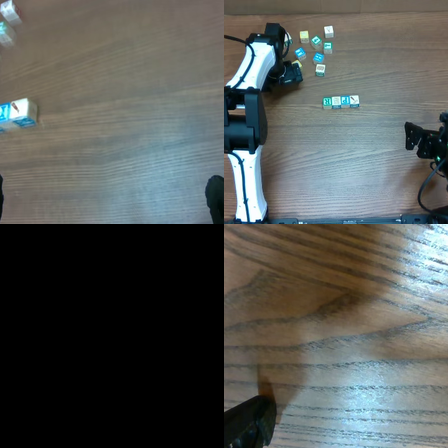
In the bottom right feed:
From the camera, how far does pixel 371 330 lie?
0.261 feet

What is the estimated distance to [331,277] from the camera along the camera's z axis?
0.074m

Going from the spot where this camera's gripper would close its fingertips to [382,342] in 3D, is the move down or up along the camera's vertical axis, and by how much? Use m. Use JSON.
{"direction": "up", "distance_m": 0.031}

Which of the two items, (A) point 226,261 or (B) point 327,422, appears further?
(B) point 327,422

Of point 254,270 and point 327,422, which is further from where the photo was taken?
point 327,422

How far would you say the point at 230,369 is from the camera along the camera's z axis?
0.097m

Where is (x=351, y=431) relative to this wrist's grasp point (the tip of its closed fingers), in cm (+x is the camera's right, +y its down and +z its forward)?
(-0.6, 1.5, 0.9)

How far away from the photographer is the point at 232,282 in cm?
8.0

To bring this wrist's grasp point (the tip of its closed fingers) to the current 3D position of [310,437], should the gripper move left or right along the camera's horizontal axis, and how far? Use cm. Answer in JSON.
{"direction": "left", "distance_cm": 2.7}

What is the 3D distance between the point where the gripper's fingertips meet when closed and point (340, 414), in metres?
0.013

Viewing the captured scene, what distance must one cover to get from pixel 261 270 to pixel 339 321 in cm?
3.3

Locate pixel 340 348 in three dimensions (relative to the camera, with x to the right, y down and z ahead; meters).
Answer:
(0.002, 0.005, 0.085)

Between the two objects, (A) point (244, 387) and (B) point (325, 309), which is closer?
(B) point (325, 309)

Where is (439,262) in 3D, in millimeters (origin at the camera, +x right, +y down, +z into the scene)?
(36, -26, 66)

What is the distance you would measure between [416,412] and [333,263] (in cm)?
7.7

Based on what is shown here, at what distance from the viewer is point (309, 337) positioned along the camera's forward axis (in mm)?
85

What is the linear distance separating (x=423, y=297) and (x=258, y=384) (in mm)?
81

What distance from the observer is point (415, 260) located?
0.067 meters

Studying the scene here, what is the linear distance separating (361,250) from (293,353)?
0.049 metres

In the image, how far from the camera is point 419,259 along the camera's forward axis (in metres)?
0.067

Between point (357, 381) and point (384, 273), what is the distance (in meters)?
0.048

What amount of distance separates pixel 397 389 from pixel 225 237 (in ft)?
0.289

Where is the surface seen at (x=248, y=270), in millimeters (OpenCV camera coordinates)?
(-31, -24, 78)

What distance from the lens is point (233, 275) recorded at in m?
0.080

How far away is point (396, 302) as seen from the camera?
0.074 meters
